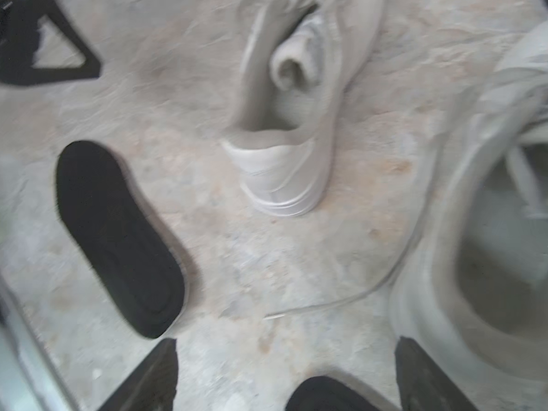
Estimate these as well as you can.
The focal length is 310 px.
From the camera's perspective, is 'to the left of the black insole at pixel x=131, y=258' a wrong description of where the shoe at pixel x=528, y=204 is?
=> Yes
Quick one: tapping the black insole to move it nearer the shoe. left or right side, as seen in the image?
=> Left
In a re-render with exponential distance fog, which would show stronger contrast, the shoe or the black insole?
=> The shoe
